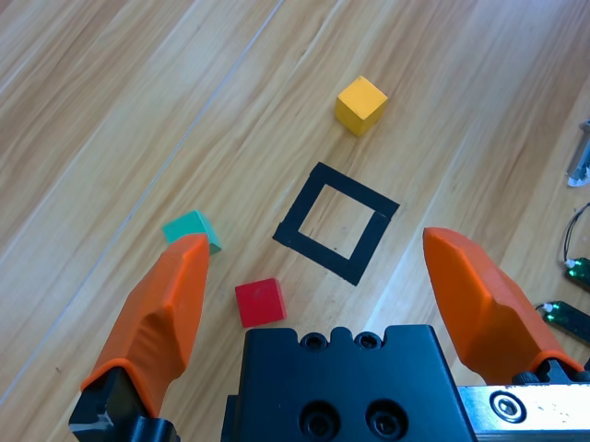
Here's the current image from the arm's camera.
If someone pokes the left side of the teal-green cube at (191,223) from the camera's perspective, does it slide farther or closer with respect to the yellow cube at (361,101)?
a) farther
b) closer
b
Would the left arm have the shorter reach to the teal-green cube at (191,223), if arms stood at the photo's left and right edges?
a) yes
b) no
a
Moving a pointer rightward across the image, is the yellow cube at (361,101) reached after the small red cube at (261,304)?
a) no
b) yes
b
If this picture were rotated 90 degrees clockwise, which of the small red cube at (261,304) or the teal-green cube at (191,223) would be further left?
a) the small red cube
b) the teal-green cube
a
